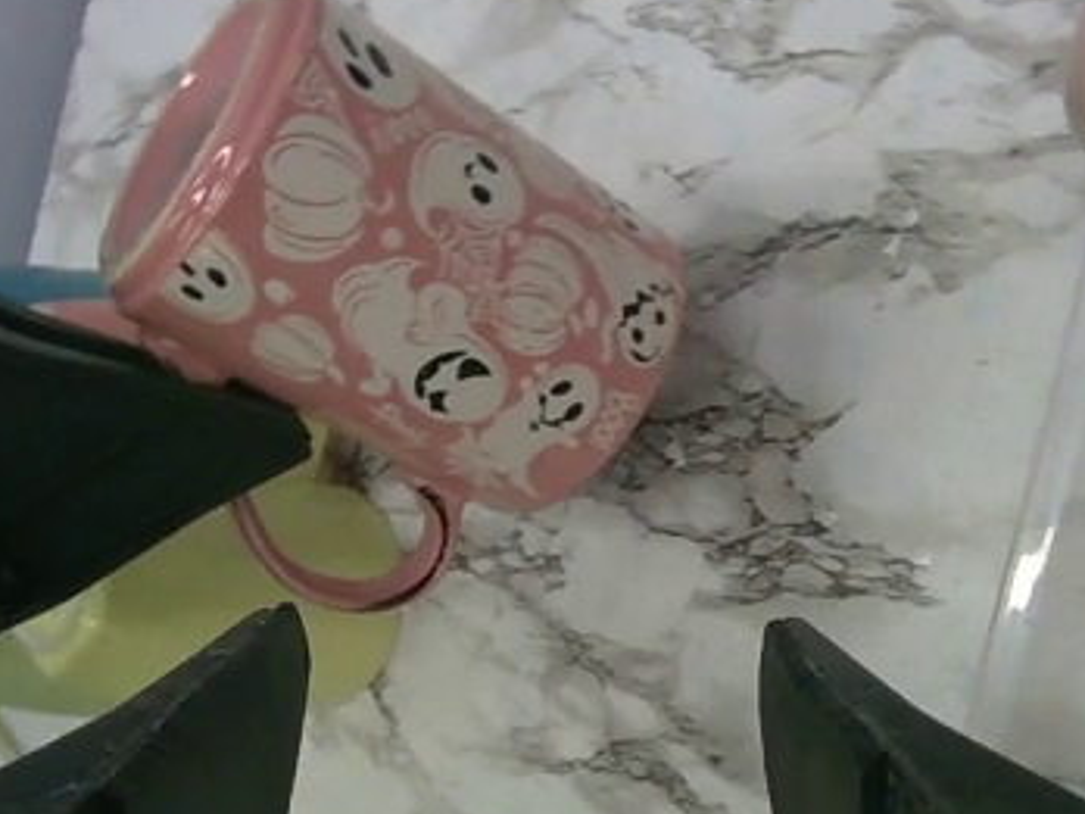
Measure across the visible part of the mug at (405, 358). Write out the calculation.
True span: about 13.1 cm
Edge pixels: (136, 162), (582, 487)
Span in pixels = sqrt((582 - 136)^2 + (487 - 162)^2) = 552 px
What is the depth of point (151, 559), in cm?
36.6
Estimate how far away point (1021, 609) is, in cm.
29.6
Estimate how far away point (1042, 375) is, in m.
0.300
